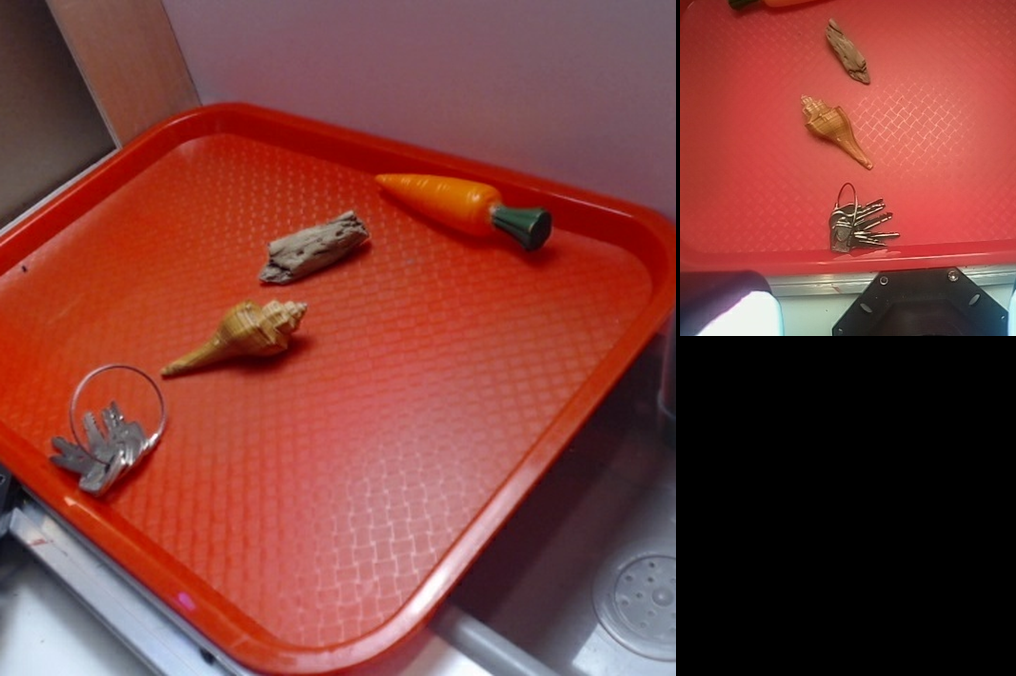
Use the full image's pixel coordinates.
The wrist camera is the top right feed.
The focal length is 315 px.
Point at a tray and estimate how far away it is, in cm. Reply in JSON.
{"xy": [976, 111], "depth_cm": 29.6}
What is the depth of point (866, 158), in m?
0.290
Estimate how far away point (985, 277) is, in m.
0.282
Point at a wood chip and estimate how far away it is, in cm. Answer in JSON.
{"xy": [848, 51], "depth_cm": 28.7}
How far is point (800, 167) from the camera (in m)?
0.294
